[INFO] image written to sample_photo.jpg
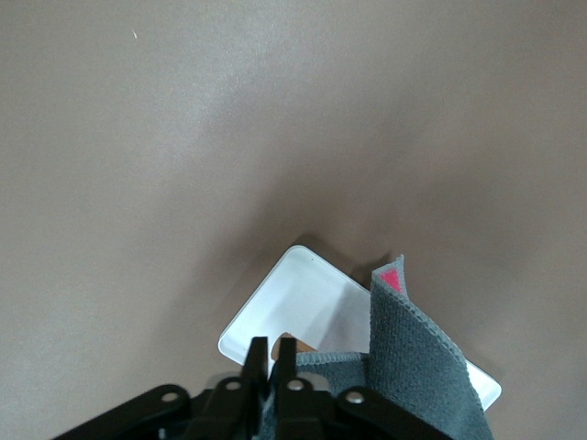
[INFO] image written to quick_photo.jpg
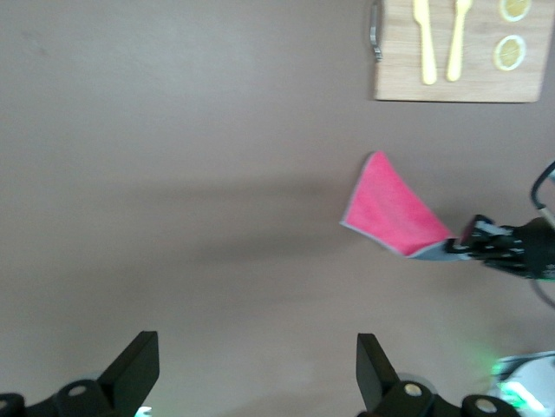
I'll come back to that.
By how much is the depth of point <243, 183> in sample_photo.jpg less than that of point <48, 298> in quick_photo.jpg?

31.0 centimetres

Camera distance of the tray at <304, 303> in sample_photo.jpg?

27.5 centimetres

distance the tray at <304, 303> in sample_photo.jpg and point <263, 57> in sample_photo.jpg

17.8 centimetres

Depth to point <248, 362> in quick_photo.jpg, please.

68.8 centimetres

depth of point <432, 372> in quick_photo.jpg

81.6 centimetres

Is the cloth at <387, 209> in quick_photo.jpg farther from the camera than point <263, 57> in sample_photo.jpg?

yes

